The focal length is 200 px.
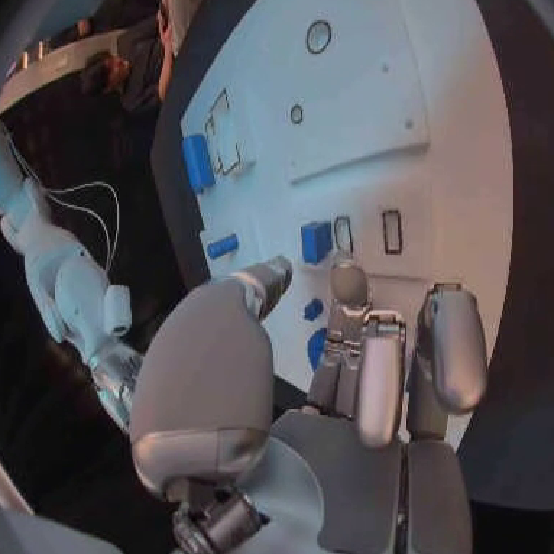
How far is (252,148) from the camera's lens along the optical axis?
0.607 ft

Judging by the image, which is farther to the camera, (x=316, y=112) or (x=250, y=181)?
(x=250, y=181)

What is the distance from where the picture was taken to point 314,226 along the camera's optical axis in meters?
0.14

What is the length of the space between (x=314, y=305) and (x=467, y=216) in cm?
14.1

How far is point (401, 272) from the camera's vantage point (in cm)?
11.6

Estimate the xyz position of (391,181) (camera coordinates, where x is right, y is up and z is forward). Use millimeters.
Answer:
(71, 50, 107)

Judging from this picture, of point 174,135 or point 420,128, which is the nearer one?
point 420,128

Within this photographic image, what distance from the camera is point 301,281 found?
0.20 meters

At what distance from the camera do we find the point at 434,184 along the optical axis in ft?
0.29

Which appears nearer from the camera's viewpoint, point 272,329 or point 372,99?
point 372,99

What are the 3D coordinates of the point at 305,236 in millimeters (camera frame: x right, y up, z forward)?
(20, 24, 139)

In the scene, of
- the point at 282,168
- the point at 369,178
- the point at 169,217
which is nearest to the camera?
the point at 369,178

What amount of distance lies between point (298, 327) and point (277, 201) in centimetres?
11.6

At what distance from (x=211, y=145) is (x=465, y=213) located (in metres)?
0.27

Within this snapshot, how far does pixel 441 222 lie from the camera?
92 millimetres

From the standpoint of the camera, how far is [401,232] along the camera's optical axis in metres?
0.11

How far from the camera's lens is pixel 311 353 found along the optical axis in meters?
0.20

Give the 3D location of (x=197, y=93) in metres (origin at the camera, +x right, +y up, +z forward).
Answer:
(-0.119, 0.215, 0.232)

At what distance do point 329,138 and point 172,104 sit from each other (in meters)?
0.36

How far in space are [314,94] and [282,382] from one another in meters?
0.31

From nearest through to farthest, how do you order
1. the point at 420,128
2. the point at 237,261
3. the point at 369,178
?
1. the point at 420,128
2. the point at 369,178
3. the point at 237,261

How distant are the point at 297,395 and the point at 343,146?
278 mm

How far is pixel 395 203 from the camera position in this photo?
0.11 meters
